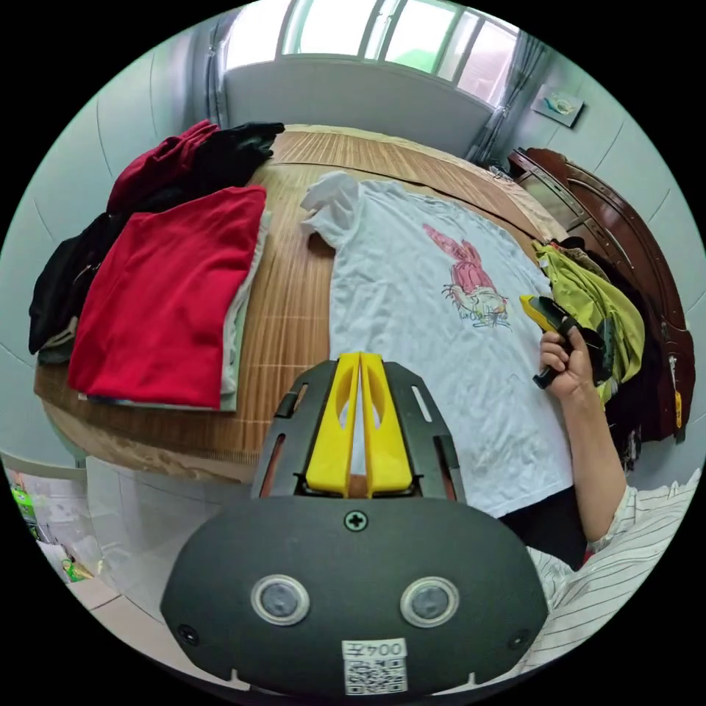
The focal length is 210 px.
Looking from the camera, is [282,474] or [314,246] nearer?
[282,474]

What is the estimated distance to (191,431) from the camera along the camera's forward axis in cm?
22.8

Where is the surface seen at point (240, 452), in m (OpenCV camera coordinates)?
(-0.153, 0.123, 0.235)

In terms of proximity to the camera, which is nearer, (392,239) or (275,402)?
(275,402)

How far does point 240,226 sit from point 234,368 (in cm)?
24.9

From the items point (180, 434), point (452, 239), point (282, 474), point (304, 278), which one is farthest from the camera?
point (452, 239)

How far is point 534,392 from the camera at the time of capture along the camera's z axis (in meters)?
0.34

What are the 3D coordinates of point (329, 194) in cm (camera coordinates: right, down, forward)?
(-5.8, -37.4, 38.1)

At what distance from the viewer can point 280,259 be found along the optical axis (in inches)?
14.21

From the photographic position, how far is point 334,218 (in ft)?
1.29

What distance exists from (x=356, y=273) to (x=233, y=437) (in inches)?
13.47

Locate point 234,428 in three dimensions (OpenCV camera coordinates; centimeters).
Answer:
(-16.3, 9.2, 24.3)

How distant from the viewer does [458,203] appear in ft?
1.96

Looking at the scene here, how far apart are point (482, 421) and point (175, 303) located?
532mm

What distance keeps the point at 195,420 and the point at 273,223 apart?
433 millimetres

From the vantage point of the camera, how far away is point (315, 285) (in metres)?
0.35

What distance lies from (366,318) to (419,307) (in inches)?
4.37

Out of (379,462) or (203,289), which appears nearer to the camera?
(379,462)

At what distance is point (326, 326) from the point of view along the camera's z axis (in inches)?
12.73

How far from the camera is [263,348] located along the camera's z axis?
0.29 m

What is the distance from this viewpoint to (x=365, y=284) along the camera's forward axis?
1.213ft

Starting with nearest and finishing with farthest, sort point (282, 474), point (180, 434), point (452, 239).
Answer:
point (282, 474), point (180, 434), point (452, 239)

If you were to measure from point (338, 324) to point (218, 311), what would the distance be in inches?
7.10
